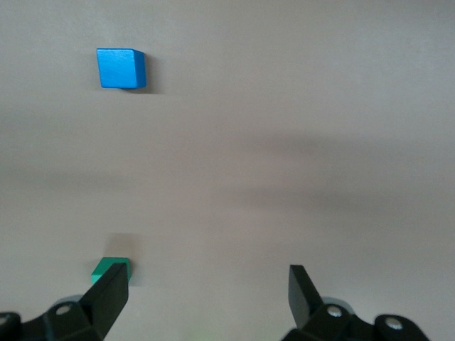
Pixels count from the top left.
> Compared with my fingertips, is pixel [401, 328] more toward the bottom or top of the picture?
Bottom.
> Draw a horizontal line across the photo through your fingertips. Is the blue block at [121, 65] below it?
No.
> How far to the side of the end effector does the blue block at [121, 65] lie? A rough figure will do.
0.13m left.
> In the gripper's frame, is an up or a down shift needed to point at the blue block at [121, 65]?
Up.
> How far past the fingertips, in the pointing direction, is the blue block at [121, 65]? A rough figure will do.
0.22m.
